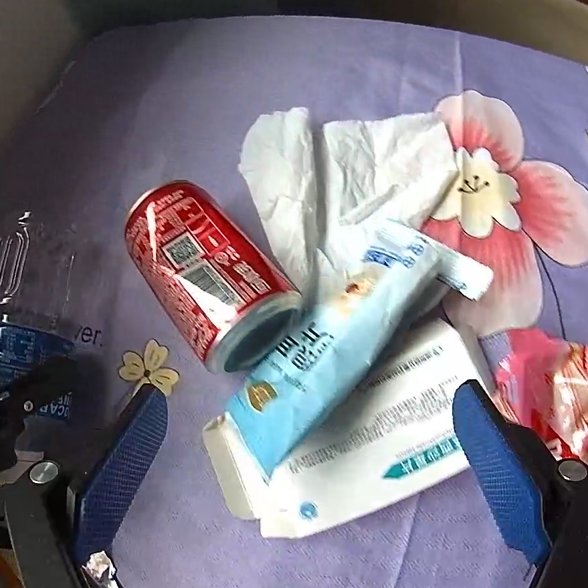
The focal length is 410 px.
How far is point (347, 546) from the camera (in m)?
0.174
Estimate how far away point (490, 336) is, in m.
0.201
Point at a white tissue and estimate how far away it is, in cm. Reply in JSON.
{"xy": [326, 187], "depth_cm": 23.9}
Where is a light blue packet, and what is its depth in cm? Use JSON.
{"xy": [337, 342], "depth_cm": 16.1}
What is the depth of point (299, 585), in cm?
16.9
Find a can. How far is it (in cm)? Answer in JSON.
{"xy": [225, 296], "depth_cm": 17.2}
